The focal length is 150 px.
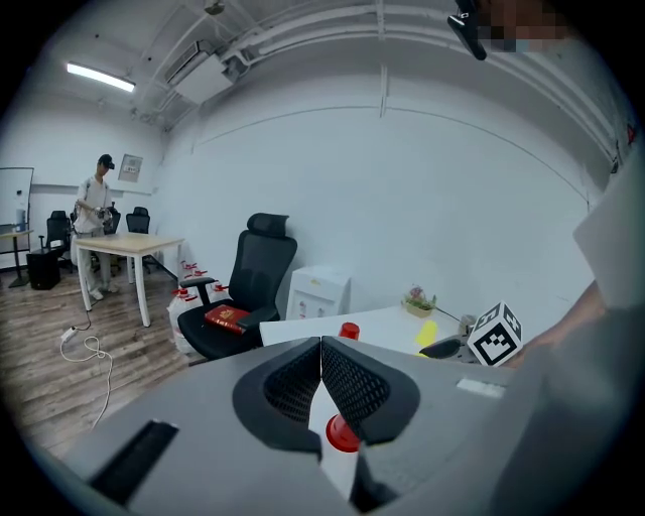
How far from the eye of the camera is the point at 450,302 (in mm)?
836

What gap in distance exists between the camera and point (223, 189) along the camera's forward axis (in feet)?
4.612

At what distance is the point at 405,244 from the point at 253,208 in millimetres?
1277

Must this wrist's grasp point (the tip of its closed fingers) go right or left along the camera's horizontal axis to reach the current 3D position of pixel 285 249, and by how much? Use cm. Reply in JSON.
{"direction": "left", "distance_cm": 25.0}

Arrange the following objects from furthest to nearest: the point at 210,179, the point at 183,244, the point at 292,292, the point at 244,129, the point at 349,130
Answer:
the point at 183,244 → the point at 210,179 → the point at 244,129 → the point at 349,130 → the point at 292,292

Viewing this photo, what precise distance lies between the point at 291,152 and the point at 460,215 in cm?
135.1

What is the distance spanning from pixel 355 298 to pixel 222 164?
78.06 inches

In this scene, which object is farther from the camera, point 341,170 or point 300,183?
point 300,183

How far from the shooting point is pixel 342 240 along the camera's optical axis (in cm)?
104.8

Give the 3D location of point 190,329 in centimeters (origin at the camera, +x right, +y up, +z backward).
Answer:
(-75.2, -39.9, -66.9)

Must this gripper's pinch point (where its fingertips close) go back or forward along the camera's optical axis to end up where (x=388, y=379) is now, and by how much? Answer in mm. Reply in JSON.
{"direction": "back", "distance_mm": 56}

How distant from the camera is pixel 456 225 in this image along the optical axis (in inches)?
31.16

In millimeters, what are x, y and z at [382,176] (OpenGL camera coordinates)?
(408, 562, -919)

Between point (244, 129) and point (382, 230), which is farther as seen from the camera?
point (244, 129)

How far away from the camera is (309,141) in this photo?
3.468 feet

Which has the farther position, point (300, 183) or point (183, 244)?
point (183, 244)

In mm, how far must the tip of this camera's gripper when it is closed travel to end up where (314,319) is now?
460

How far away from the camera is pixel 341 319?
568 millimetres

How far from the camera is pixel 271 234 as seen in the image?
3.411 ft

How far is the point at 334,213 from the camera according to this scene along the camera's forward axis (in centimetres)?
105.0

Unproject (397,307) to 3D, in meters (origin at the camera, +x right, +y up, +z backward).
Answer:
(0.419, -0.269, -0.776)

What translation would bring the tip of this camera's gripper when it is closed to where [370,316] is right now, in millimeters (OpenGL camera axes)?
(203, -198, -518)

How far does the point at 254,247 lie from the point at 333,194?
0.695m

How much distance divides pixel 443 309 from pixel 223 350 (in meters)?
1.357

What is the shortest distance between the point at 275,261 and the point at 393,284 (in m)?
0.808

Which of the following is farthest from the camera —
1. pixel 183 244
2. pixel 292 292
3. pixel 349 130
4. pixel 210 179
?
pixel 183 244

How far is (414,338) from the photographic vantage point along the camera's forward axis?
490 millimetres
